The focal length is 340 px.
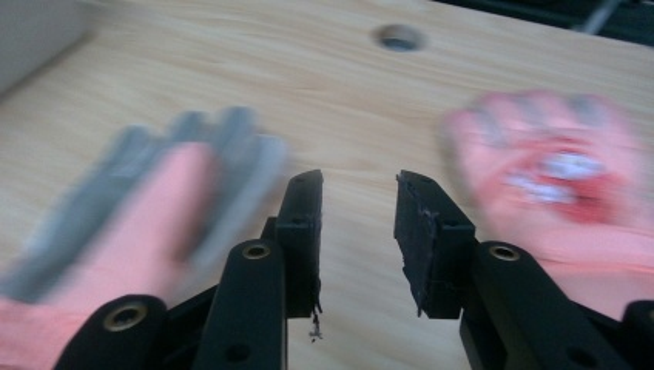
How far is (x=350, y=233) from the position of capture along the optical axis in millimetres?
208

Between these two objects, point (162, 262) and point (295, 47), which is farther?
point (295, 47)

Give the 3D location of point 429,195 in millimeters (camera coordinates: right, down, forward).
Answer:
(27, 3, 89)

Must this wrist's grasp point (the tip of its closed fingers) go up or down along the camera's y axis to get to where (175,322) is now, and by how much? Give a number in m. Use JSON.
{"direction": "down", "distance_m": 0.019}

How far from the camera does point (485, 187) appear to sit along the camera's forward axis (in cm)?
19.9

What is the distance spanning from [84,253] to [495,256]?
0.21 metres

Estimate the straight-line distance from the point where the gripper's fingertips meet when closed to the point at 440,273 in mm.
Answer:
42

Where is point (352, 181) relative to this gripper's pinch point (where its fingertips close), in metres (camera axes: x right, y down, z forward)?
(0.009, -0.009, 0.118)

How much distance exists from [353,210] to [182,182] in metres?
0.10

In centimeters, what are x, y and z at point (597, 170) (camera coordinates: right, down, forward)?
(13.9, -0.7, 17.0)

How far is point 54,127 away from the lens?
0.833 feet

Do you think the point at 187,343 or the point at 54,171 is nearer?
the point at 187,343

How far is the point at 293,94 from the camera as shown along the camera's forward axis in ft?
0.92

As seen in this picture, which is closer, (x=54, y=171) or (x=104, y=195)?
(x=104, y=195)

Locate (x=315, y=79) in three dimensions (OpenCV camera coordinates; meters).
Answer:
(-0.010, -0.092, 0.291)

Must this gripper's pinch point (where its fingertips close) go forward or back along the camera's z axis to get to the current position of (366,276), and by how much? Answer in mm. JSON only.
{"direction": "forward", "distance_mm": 81}

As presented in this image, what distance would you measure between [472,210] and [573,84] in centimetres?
18.2

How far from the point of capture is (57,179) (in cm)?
22.7

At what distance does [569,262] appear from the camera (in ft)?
0.48

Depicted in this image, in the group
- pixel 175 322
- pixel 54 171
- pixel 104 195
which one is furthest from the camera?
pixel 54 171

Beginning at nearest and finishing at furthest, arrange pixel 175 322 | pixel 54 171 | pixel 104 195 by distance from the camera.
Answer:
1. pixel 175 322
2. pixel 104 195
3. pixel 54 171

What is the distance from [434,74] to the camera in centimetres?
29.8

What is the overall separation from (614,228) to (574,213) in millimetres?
18

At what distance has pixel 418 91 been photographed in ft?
0.94

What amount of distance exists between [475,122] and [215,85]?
209 mm

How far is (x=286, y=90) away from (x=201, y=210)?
5.74 inches

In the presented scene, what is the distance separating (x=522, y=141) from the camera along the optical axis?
197 mm
